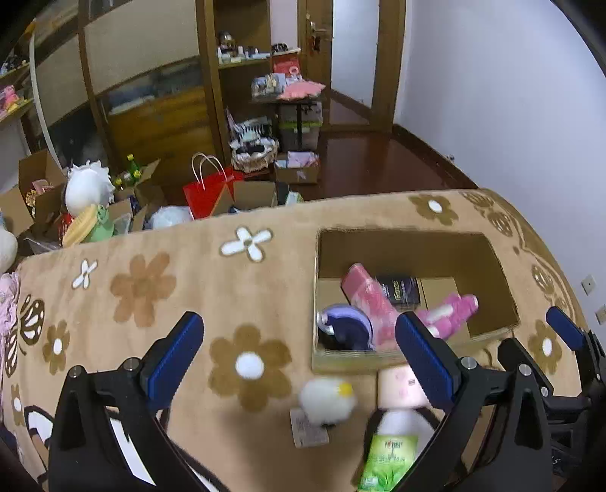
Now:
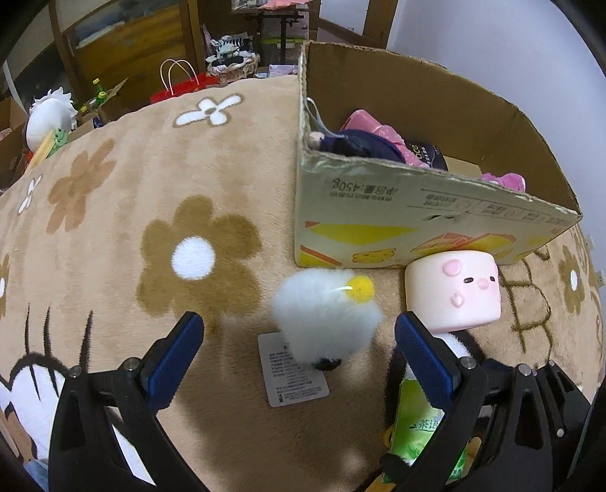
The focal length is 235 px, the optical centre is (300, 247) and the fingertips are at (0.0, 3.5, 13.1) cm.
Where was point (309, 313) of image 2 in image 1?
[318, 402]
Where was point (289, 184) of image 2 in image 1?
[308, 317]
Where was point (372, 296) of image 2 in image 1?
[351, 393]
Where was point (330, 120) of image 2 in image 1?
[336, 271]
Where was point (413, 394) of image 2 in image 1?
[379, 442]
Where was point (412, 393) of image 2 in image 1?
[378, 442]
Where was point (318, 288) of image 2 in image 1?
[322, 390]
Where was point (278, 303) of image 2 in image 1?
[302, 396]
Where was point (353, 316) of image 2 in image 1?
[341, 404]
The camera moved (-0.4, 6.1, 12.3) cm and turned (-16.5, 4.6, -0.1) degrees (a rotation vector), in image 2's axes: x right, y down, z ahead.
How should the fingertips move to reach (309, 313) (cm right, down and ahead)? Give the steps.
Same point in image 1: (318, 402)
Lens distortion: too large to triangulate
Depth by eye ≈ 11.1 cm
Right of the camera = (x - centre x) × depth / focal length = (309 - 300) × 11.1 / 235 = 0.4 cm
Down from the camera = (y - centre y) × depth / focal length = (313 - 247) × 11.1 / 235 = 3.1 cm
From the fingertips = (right, down, depth) - fingertips = (0.4, 3.1, 11.1) - (0.0, 3.5, 13.1) = (0.4, -0.4, -2.0) cm
Would closing now pinch that exact spot? yes
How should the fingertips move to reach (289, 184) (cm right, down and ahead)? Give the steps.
Same point in image 1: (308, 317)
Lens distortion: too large to triangulate
Depth by eye ≈ 20.2 cm
Right of the camera = (x - centre x) × depth / focal length = (289 - 300) × 20.2 / 235 = -0.9 cm
Down from the camera = (y - centre y) × depth / focal length = (184 - 247) × 20.2 / 235 = -5.4 cm
From the fingertips = (right, down, depth) - fingertips = (-0.9, -5.4, 20.2) - (0.0, 3.5, 13.1) = (-0.9, -8.9, 7.1) cm
Would closing now pinch that exact spot? no
